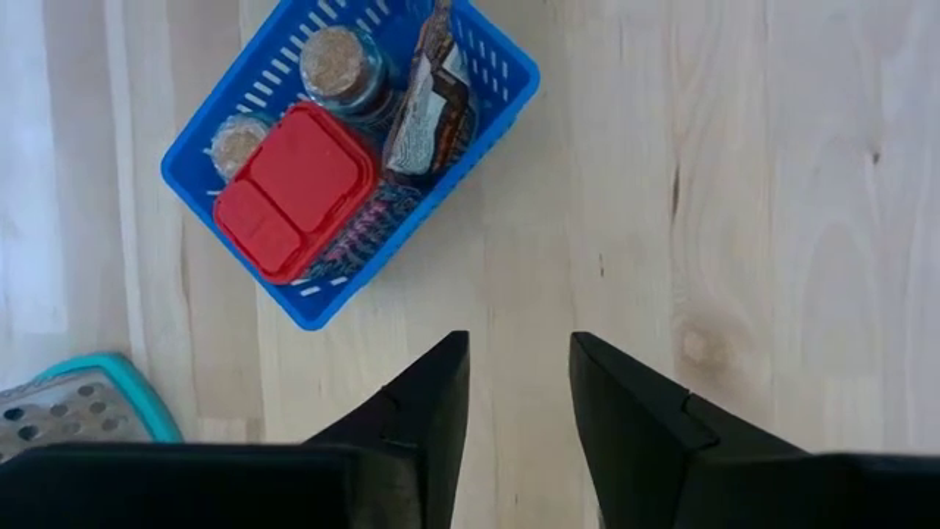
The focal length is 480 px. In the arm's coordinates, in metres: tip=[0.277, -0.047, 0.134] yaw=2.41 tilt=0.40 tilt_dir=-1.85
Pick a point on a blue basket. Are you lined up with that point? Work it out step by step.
Blue basket: pixel (485, 81)
Going straight down, the gripper lands at: (545, 308)
Gap right in the image ≈ -0.027 m
Gap up in the image ≈ 0.113 m
Image right, in the arm's axes = (cos(yaw), sin(yaw)) = (cos(2.41), sin(2.41)) = (-0.744, 0.668)
Image up, in the arm's axes = (-sin(yaw), cos(yaw)) = (-0.668, -0.744)
Move = gap right × image right + gap up × image up = -0.027 × (-0.744, 0.668) + 0.113 × (-0.668, -0.744) = (-0.055, -0.102) m
New position = tip + move = (0.277, -0.047) + (-0.055, -0.102) = (0.222, -0.149) m
Distance to move = √((-0.055)² + (-0.102)²) = 0.116 m
Lined up (within 0.02 m)? 0.116 ≥ 0.02, so no
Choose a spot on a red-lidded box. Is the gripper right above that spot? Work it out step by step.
Red-lidded box: pixel (294, 191)
Going straight down, the gripper lands at: (545, 308)
Gap right in the image ≈ -0.091 m
Gap up in the image ≈ 0.051 m
Image right, in the arm's axes = (cos(yaw), sin(yaw)) = (cos(2.41), sin(2.41)) = (-0.744, 0.668)
Image up, in the arm's axes = (-sin(yaw), cos(yaw)) = (-0.668, -0.744)
Move = gap right × image right + gap up × image up = -0.091 × (-0.744, 0.668) + 0.051 × (-0.668, -0.744) = (0.034, -0.099) m
New position = tip + move = (0.277, -0.047) + (0.034, -0.099) = (0.311, -0.146) m
Distance to move = √(0.034² + (-0.099)²) = 0.105 m
Lined up (within 0.02 m)? 0.105 ≥ 0.02, so no
